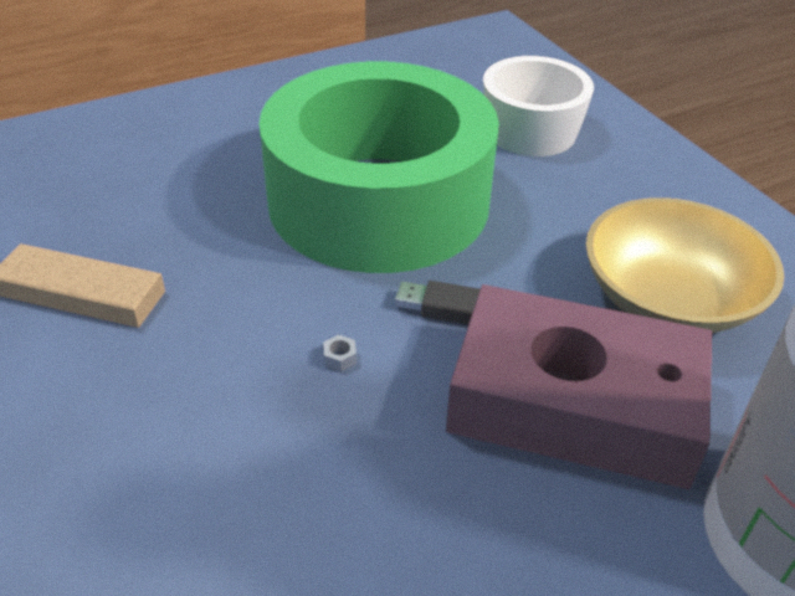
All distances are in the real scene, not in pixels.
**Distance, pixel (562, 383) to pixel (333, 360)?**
9cm.

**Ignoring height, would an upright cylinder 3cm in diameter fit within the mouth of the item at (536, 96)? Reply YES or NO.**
YES.

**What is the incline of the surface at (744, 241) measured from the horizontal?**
68 deg.

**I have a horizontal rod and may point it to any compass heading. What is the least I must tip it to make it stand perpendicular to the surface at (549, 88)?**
8 deg.

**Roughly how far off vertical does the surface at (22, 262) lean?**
90 deg.

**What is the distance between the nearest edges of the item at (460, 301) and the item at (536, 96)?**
12cm.

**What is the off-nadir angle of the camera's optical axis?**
47 deg.

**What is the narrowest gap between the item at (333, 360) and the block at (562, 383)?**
4cm.

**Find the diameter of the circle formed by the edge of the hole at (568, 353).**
3cm.

